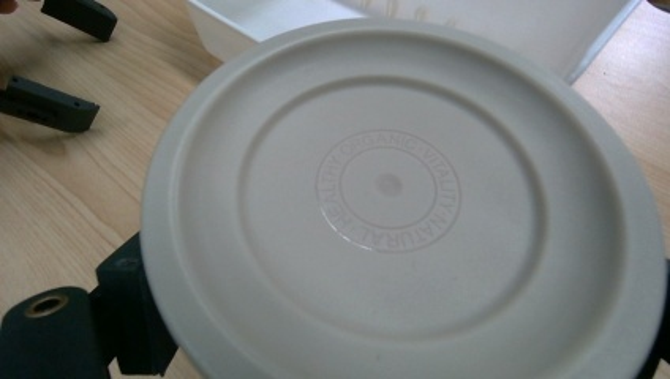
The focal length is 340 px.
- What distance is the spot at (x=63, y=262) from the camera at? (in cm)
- Approx. 16.6 cm
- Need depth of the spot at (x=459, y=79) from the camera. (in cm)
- Approx. 8.9 cm
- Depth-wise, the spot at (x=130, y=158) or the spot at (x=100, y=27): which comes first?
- The spot at (x=130, y=158)
